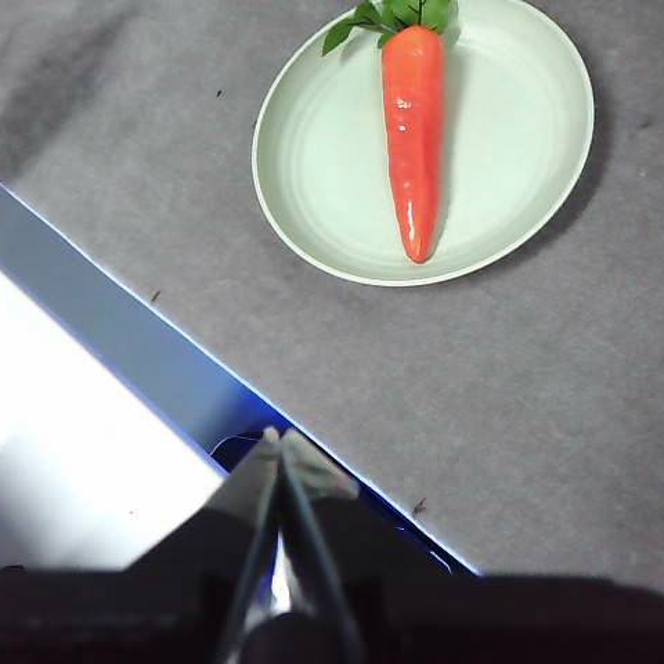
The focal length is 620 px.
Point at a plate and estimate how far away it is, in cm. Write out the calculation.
Position in the image: (506, 152)
Endpoints: (252, 161), (592, 127)
Apparent size = sqrt((592 - 252)^2 + (161 - 127)^2) = 342 px
Real size: about 20.0 cm
Depth = focal length * real size / apparent size = 620 * 20.0 / 342 = 36.3 cm
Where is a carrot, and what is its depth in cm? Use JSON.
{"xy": [412, 132], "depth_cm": 36.4}
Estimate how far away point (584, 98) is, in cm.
34.3
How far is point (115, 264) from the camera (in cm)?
44.2
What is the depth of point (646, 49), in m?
0.36
